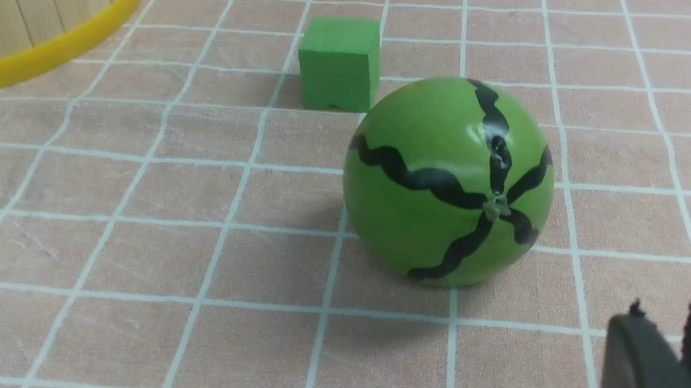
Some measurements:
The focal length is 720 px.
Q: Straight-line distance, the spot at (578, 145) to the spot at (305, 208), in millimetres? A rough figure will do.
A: 135
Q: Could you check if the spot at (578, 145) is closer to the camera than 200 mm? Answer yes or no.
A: No
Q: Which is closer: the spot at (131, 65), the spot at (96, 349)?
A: spot at (96, 349)
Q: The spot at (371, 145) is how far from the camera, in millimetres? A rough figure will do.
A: 243
